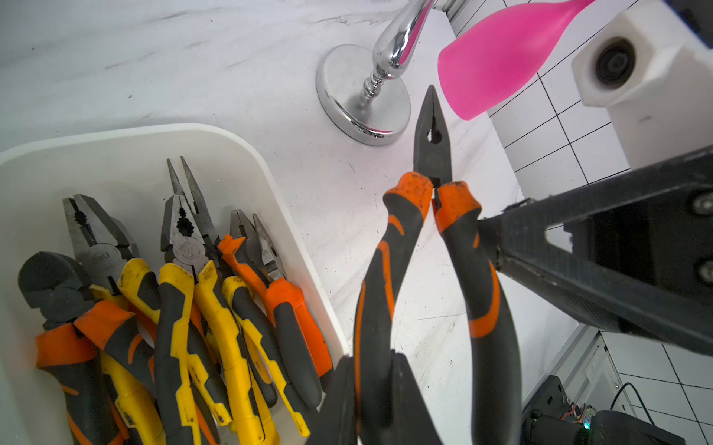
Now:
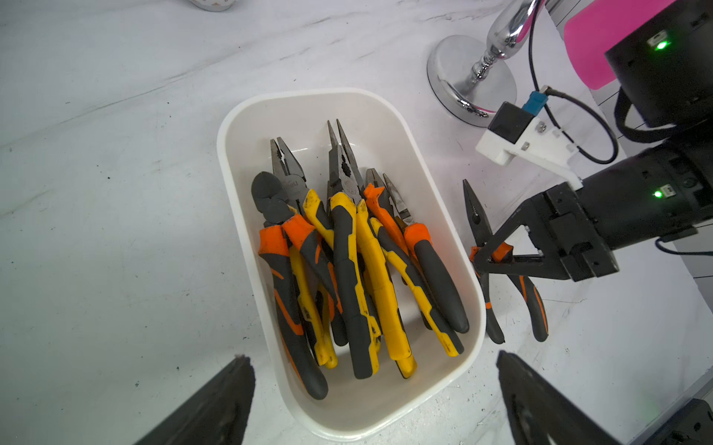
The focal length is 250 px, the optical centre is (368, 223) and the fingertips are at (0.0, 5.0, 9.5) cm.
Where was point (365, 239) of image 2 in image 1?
[210, 312]
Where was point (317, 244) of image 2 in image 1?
[131, 339]
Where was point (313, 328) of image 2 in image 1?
[139, 434]
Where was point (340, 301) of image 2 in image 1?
[160, 410]
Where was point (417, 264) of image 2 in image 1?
[275, 333]
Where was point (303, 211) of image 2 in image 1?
[119, 291]
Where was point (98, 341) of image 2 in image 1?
out of view
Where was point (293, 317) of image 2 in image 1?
[98, 438]
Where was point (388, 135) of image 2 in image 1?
[250, 174]
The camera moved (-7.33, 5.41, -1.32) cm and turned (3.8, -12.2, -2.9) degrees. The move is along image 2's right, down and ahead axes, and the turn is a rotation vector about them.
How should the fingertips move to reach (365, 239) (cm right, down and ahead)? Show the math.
Same point in image 1: (210, 312)
Lens distortion: small
Without the rotation = (210, 312) rotated by (-3.8, 12.2, 2.9) degrees = (270, 315)
Shift in x = 270 - 365 = -95 px
Pixels from centre = 270 - 368 = -98 px
Depth = (focal length * move right - pixels from centre * move ahead) / shift = (250 * (-7.33) - (-98) * (-1.32)) / (-95) = (-1832.5 - 129.36) / (-95) = -1961.86 / (-95) = 20.7 cm
Right of the camera = (x - centre x) * depth / focal length = (365 - 368) * 20.7 / 250 = -0.2 cm
Down from the camera = (y - centre y) * depth / focal length = (239 - 223) * 20.7 / 250 = 1.3 cm
Offset = (right, down, depth) - fingertips = (-0.2, 1.3, 20.7) - (0.0, 5.0, 9.5) = (-0.2, -3.7, 11.2) cm
Between the fingers? no
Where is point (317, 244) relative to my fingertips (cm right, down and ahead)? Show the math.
Same point in image 1: (131, 339)
Lens distortion: small
Without the rotation = (131, 339) rotated by (-3.8, 12.2, 2.9) degrees = (206, 330)
Shift in x = 206 - 317 = -111 px
Pixels from centre = 206 - 368 = -162 px
Depth = (focal length * move right - pixels from centre * move ahead) / shift = (250 * (-7.33) - (-162) * (-1.32)) / (-111) = (-1832.5 - 213.84) / (-111) = -2046.34 / (-111) = 18.4 cm
Right of the camera = (x - centre x) * depth / focal length = (317 - 368) * 18.4 / 250 = -3.8 cm
Down from the camera = (y - centre y) * depth / focal length = (244 - 223) * 18.4 / 250 = 1.5 cm
Offset = (right, down, depth) - fingertips = (-3.8, 1.5, 18.4) - (0.0, 5.0, 9.5) = (-3.8, -3.5, 8.9) cm
Between the fingers? no
